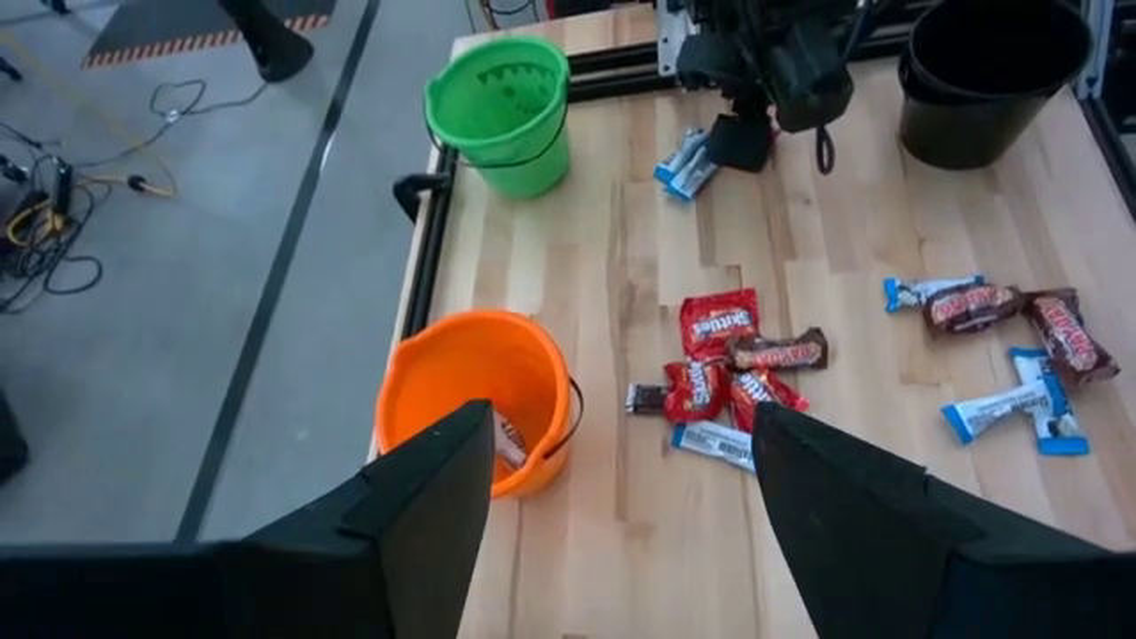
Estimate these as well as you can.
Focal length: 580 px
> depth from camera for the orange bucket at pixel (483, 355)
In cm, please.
Approx. 55 cm
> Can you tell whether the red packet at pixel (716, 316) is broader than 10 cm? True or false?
False
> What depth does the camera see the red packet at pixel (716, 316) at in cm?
Approx. 59 cm
